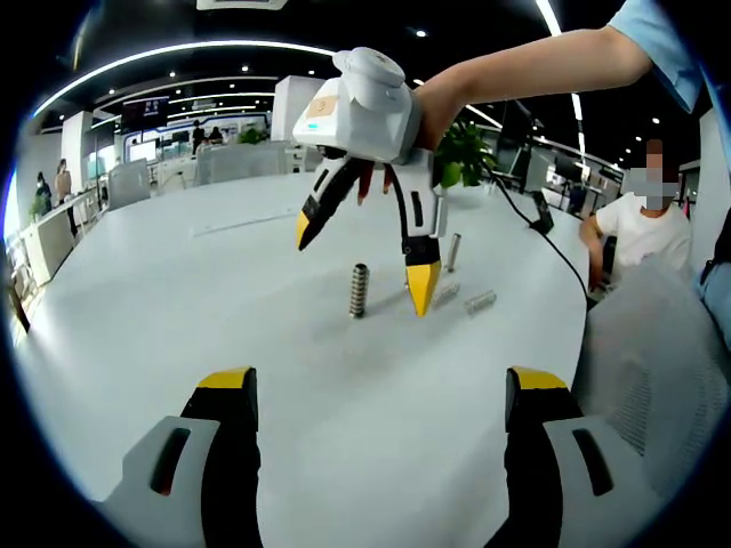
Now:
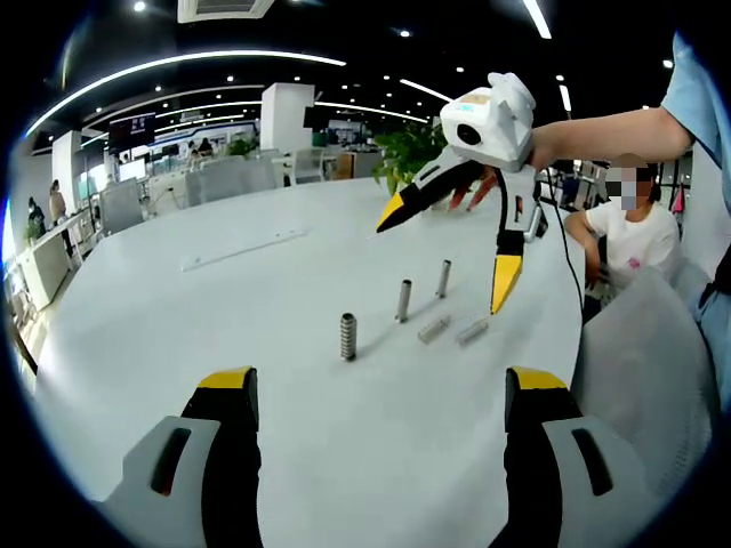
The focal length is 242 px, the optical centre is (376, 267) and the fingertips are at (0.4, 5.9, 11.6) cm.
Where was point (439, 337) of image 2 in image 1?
[448, 303]
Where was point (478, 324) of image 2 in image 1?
[486, 295]
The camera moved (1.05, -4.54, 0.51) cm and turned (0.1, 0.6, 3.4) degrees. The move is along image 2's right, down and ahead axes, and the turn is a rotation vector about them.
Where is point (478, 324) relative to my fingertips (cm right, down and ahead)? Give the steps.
Same point in image 1: (486, 295)
Lens distortion: too large to triangulate
Depth by eye ≈ 28.5 cm
Right of the camera ≈ 12.9 cm
Down from the camera ≈ 7.3 cm
From the fingertips = (right, down, depth) − fingertips = (12.9, 7.3, 28.5) − (0.4, 5.9, 11.6) = (12.5, 1.4, 16.9) cm
Would the fingertips close on that exact spot? no
